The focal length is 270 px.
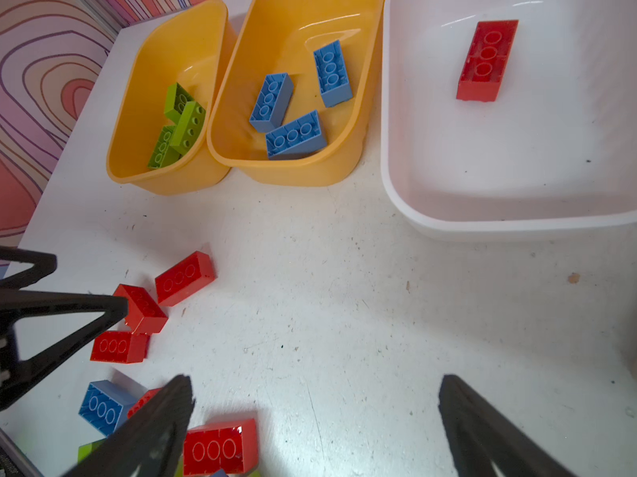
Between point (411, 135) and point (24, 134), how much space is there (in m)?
0.729

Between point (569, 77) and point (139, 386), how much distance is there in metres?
0.502

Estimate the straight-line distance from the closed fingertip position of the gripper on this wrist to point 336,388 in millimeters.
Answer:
149

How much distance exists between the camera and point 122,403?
27.5cm

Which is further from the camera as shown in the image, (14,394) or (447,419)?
(14,394)

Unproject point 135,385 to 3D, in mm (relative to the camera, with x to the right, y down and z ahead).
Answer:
(-209, 157, 302)

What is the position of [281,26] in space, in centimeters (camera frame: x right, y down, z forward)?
(-4.8, -25.8, 34.5)

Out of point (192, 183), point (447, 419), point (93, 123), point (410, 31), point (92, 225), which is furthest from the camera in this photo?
point (93, 123)

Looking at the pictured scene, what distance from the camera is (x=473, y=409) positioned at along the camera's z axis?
78mm

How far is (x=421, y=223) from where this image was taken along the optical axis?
0.572ft

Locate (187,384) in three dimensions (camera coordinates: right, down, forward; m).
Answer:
(-0.046, 0.048, 0.093)

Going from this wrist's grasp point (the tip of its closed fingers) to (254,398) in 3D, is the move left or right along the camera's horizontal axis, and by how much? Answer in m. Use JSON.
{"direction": "left", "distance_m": 0.056}

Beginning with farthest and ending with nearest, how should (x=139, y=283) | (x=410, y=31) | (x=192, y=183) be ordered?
(x=139, y=283)
(x=192, y=183)
(x=410, y=31)

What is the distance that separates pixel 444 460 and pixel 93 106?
76.0 centimetres

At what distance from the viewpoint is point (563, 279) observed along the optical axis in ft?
0.633

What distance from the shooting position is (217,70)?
0.300m

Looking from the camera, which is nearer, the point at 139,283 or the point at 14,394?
the point at 14,394

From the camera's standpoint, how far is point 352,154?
0.246 metres

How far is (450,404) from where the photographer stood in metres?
0.091

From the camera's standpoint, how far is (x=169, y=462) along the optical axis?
8.1 cm

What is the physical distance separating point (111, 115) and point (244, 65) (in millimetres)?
362

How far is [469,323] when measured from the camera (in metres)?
0.205

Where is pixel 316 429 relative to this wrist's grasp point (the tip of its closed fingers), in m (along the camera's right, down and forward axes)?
(0.001, 0.098, 0.128)

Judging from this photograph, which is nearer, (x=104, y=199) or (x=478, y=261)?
(x=478, y=261)

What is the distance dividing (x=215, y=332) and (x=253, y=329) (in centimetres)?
4.6

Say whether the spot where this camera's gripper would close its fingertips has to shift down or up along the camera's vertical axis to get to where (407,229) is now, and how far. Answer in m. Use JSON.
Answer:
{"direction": "up", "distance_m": 0.058}

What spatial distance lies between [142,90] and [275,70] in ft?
0.658
